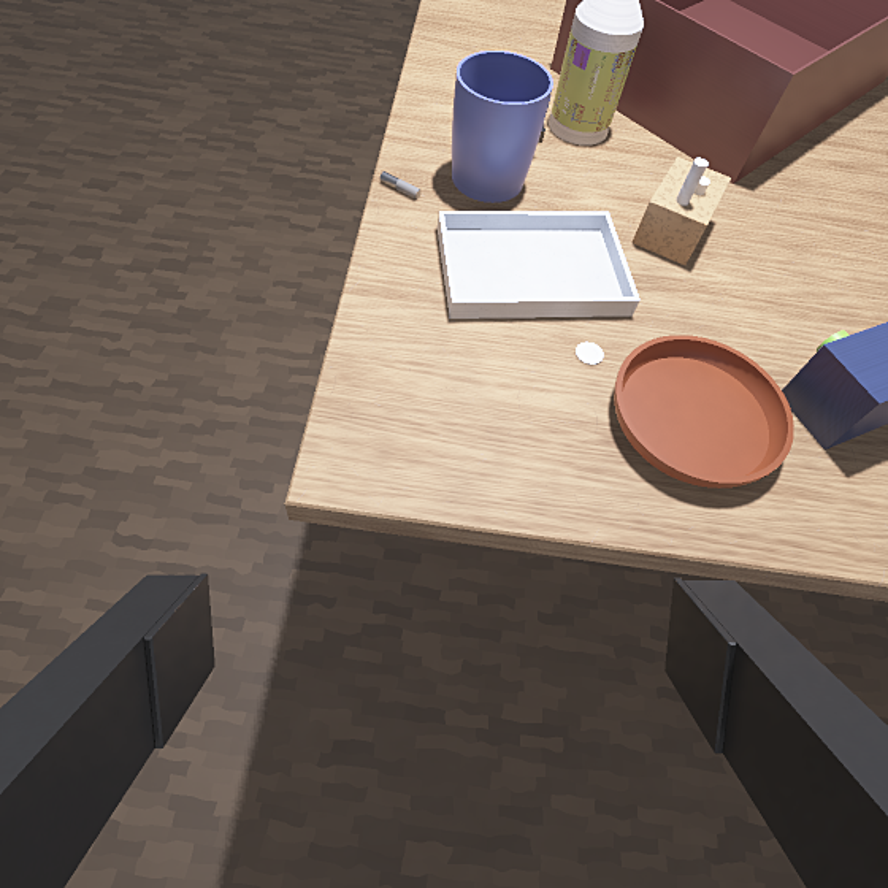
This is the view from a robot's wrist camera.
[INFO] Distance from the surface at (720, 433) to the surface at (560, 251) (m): 0.231
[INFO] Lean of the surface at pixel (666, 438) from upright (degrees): 90
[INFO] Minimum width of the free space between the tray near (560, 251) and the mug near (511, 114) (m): 0.036
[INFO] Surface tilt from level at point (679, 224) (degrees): 89
